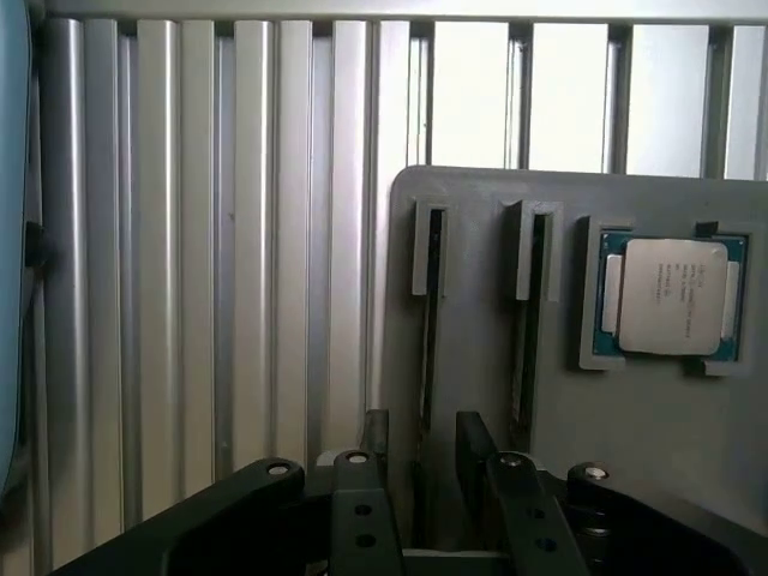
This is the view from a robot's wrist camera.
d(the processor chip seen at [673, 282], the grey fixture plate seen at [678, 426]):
2.4 in.
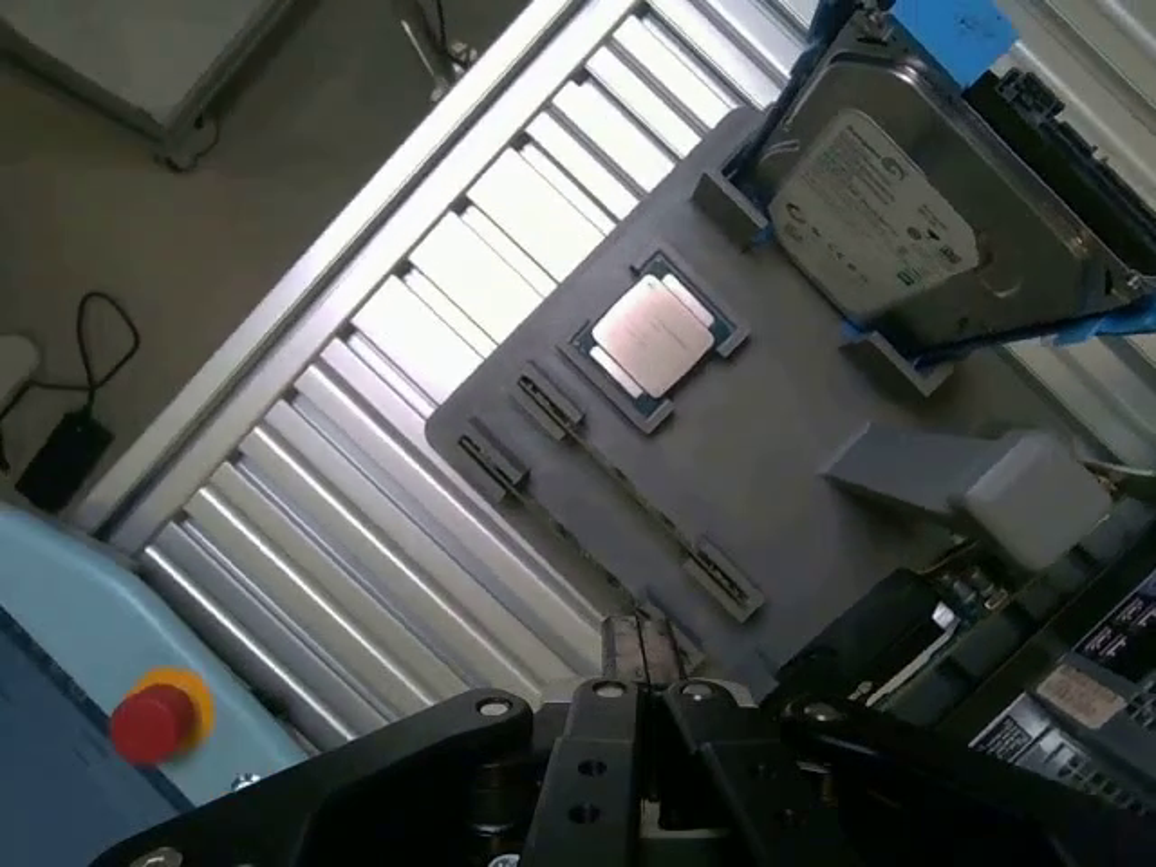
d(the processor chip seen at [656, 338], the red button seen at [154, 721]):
10.1 in.
